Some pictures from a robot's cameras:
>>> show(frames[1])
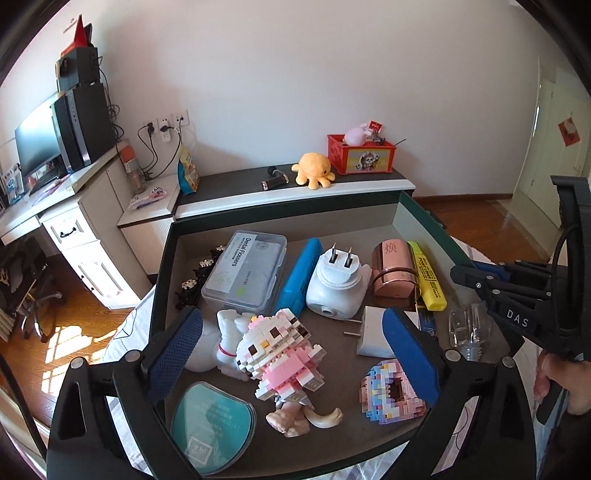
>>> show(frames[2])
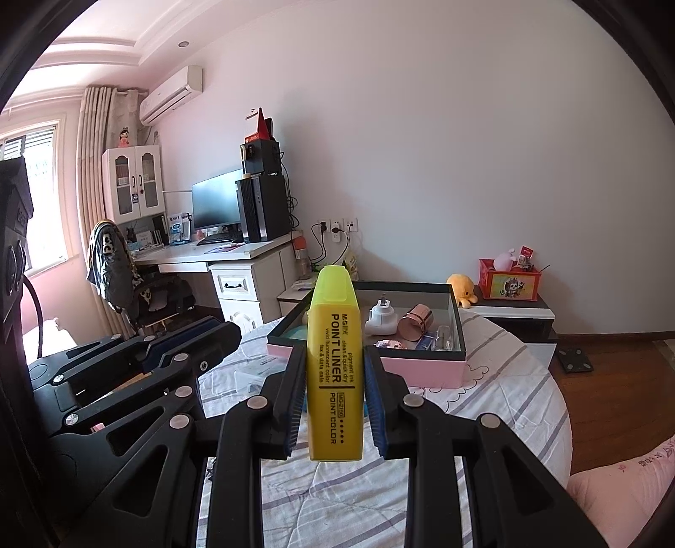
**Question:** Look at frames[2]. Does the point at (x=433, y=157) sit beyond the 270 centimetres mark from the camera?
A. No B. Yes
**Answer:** A.

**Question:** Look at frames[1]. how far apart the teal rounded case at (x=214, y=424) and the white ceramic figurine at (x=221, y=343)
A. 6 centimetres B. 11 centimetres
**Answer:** A.

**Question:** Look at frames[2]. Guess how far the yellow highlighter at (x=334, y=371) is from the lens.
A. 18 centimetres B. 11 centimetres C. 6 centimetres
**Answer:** B.

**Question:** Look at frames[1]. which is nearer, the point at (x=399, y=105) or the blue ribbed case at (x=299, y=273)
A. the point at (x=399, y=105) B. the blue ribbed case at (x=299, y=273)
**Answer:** B.

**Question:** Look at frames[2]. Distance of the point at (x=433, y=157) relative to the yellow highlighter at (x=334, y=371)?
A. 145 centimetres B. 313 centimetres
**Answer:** A.

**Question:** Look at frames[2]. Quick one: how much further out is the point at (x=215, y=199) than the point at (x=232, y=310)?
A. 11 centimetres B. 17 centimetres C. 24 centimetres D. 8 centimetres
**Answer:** C.

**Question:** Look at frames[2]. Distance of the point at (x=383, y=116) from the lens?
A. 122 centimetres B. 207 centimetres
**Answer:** A.

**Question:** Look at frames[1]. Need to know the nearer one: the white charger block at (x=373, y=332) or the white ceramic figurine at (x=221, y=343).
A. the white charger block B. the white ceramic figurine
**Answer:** B.

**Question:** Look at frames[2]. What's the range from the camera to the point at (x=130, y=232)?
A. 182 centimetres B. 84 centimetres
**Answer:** A.

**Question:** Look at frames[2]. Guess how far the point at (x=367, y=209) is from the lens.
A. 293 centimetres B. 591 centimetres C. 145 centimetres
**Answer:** C.

